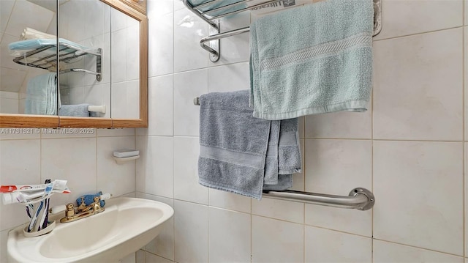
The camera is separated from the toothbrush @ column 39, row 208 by 0.86 m.
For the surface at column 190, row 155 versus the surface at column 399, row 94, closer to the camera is the surface at column 399, row 94.
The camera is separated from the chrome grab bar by 0.75 m.
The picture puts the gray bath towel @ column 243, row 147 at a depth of 0.86 m.
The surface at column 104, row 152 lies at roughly 1.13 m from the camera.
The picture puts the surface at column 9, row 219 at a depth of 0.86 m.
